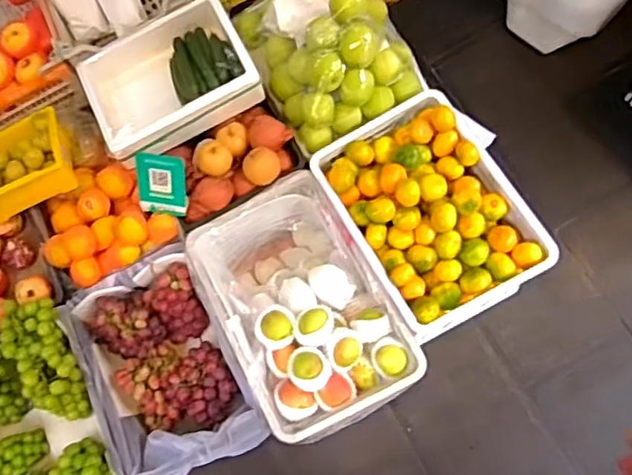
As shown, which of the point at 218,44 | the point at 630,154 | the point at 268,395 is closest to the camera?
the point at 268,395

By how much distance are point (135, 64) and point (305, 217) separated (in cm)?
59.4

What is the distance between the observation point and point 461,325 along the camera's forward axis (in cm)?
155.5

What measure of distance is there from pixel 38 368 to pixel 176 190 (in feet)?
1.71

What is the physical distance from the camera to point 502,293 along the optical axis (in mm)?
1571

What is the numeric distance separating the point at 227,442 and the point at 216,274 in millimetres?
401

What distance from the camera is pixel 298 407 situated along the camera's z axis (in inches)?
49.50

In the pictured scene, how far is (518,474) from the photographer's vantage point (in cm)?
145.3

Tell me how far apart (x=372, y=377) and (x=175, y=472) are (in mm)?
497

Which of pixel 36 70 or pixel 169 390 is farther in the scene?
pixel 36 70

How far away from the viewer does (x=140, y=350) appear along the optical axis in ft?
4.49

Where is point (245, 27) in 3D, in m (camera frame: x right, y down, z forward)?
(-0.195, -0.564, 1.586)

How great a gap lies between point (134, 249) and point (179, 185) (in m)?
0.20

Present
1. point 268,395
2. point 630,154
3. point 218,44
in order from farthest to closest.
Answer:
point 630,154 → point 218,44 → point 268,395

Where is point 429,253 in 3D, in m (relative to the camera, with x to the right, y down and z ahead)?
(0.251, 0.038, 1.329)

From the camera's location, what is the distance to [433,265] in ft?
4.32

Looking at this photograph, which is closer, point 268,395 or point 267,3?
point 268,395

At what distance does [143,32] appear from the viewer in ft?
4.83

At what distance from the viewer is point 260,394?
127.0cm

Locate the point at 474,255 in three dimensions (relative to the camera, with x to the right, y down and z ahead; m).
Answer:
(0.346, 0.043, 1.328)

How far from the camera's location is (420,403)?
5.007 ft

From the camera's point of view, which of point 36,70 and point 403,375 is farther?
point 36,70

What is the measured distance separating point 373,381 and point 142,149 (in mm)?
781
